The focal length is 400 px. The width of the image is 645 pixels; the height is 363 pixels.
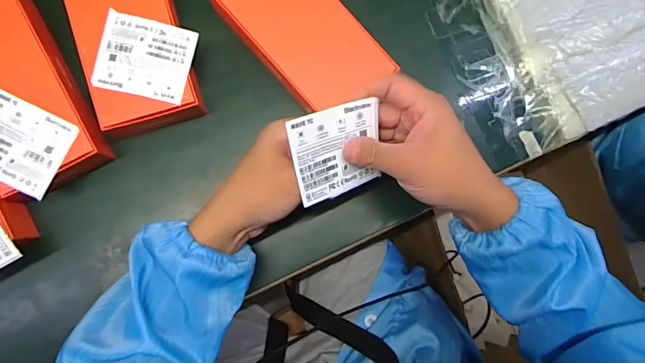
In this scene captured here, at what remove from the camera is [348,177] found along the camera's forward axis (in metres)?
0.334

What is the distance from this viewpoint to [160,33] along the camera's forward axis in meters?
0.370

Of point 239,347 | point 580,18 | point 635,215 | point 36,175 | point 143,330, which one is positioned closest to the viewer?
point 143,330

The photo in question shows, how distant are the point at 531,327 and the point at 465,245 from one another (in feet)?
0.370

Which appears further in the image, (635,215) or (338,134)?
(635,215)

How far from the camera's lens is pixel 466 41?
447 mm

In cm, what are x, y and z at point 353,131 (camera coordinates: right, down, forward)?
(2.5, -4.0, 32.5)

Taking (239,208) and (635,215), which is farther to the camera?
(635,215)

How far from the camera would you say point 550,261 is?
33.8 centimetres

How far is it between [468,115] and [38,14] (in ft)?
1.487

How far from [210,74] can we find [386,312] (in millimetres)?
402

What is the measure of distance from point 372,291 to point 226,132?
339mm

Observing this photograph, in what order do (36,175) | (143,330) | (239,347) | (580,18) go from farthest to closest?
(239,347) → (580,18) → (36,175) → (143,330)

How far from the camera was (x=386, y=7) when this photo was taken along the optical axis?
17.83 inches

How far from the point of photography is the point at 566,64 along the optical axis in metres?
0.451

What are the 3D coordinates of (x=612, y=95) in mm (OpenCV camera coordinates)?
(323, -96, 448)

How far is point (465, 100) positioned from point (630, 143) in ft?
1.414

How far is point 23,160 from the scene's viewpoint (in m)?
0.359

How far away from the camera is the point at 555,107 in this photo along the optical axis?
44.0 centimetres

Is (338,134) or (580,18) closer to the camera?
(338,134)

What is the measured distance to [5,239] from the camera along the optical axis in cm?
35.7

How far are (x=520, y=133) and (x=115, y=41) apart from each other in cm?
41.8

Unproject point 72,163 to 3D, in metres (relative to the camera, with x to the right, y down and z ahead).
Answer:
(-0.227, -0.016, 0.365)
